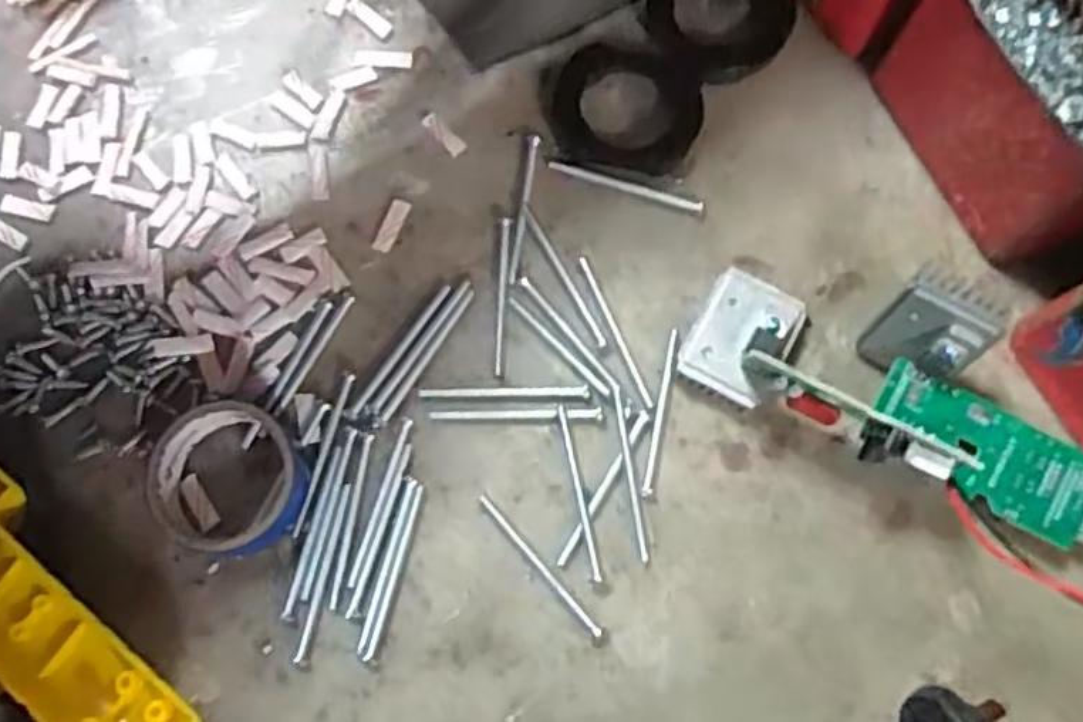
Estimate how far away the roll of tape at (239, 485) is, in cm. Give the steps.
Opposite edges: (144, 480), (309, 479)
True size ≈ 5.8 cm
Apparent size = √((309 - 144)² + (480 - 479)²) = 165 px
Focal length ≈ 880 px
Distance = focal length × true size / apparent size = 880 × 5.8 / 165 = 30.9 cm
